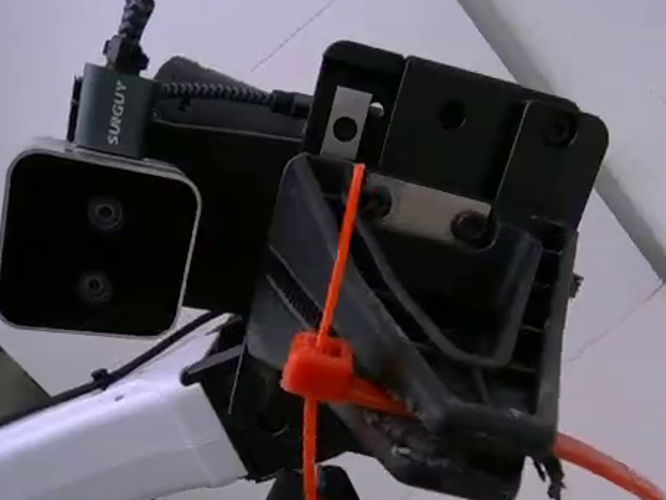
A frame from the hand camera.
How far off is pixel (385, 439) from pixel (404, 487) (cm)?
Between pixel (404, 487) and pixel (385, 439), the distance is 83.6 centimetres.

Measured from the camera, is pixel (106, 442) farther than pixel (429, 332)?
Yes.

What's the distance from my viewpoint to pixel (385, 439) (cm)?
The distance between the lens and pixel (385, 439) is 7.1 centimetres.

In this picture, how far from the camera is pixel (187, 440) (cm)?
In this image, the depth of pixel (187, 440) is roughly 23.6 centimetres.

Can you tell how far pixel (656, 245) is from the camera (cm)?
In this image, the depth of pixel (656, 245) is roughly 84.1 centimetres.

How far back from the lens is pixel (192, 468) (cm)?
In camera coordinates, pixel (192, 468) has a depth of 23.9 centimetres.

